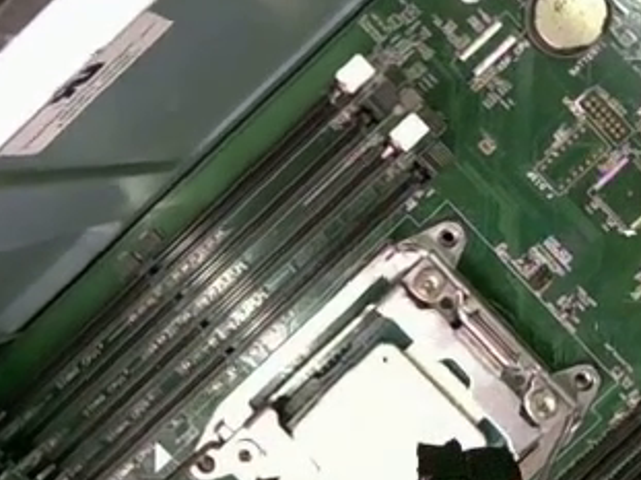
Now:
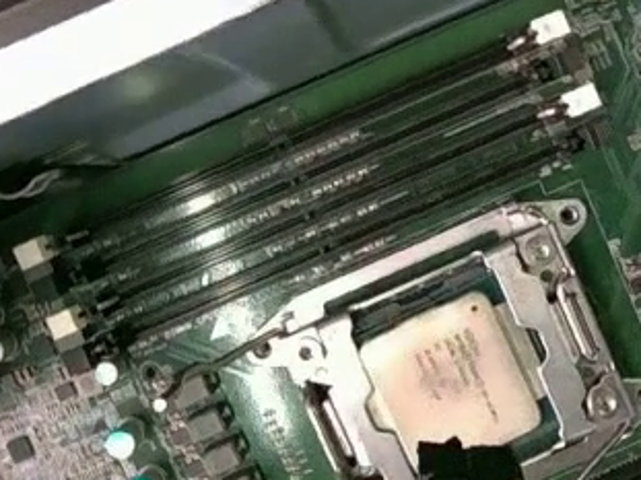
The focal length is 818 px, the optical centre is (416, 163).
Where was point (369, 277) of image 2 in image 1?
[281, 362]
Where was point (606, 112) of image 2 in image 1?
[444, 131]
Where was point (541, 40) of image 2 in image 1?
[352, 87]
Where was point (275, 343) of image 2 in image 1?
[214, 454]
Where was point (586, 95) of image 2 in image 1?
[412, 126]
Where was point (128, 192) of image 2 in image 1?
[33, 360]
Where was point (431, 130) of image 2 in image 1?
[288, 205]
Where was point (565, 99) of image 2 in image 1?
[395, 136]
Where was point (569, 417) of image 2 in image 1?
[513, 429]
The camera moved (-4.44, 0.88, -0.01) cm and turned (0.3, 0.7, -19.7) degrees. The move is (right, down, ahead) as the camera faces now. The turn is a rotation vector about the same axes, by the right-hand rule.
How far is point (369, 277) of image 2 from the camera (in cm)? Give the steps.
Same point in image 1: (281, 362)
Lens distortion: small
Without the rotation = (281, 362) rotated by (-0.3, -0.7, 19.7) degrees = (211, 308)
Shift in x = 211 - 369 = -158 px
Pixels from centre = 211 - 416 = -205 px
Depth = (focal length * move right - pixels from centre * move ahead) / shift = (818 * (-4.44) - (-205) * (-0.01)) / (-158) = (-3631.92 - 2.05) / (-158) = -3633.97 / (-158) = 23.0 cm
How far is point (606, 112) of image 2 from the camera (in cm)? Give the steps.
Same point in image 1: (444, 131)
Lens distortion: small
Without the rotation = (444, 131) rotated by (-0.3, -0.7, 19.7) degrees = (443, 145)
Shift in x = 443 - 606 = -163 px
Pixels from centre = 443 - 416 = 27 px
Depth = (focal length * move right - pixels from centre * move ahead) / shift = (818 * (-4.44) - 27 * (-0.01)) / (-163) = (-3631.92 - (-0.27)) / (-163) = -3631.65 / (-163) = 22.3 cm
